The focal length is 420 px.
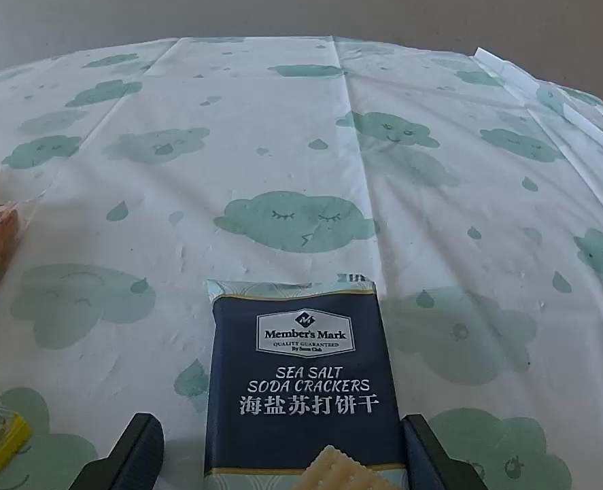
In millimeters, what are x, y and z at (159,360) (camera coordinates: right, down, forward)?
(-49, 39, 135)

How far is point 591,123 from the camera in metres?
0.307

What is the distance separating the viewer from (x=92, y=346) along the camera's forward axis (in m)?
0.137

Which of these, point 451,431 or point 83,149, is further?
point 83,149

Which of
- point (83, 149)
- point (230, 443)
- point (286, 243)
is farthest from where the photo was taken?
point (83, 149)

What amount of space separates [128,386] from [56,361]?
0.034 meters

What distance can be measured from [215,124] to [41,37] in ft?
3.889

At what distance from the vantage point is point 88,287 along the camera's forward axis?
15.8 centimetres

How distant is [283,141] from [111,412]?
0.603ft

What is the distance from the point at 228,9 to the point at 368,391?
1.120m

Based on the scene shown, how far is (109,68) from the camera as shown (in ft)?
1.233

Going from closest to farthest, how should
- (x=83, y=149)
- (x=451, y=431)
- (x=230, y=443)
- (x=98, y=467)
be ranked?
(x=98, y=467) < (x=230, y=443) < (x=451, y=431) < (x=83, y=149)

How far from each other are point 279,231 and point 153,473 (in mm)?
116

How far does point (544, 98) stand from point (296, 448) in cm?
40.8

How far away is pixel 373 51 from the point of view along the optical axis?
0.416 m

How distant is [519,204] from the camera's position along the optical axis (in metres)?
0.218

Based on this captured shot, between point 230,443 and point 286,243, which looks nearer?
point 230,443

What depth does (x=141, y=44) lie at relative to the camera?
447 mm

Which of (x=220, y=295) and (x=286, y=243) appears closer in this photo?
(x=220, y=295)

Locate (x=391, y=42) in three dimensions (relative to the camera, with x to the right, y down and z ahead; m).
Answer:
(0.246, -0.553, 1.016)

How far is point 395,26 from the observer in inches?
38.82

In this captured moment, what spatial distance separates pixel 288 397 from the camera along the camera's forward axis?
10.9 cm

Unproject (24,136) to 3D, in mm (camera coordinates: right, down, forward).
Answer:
(-213, -94, 269)
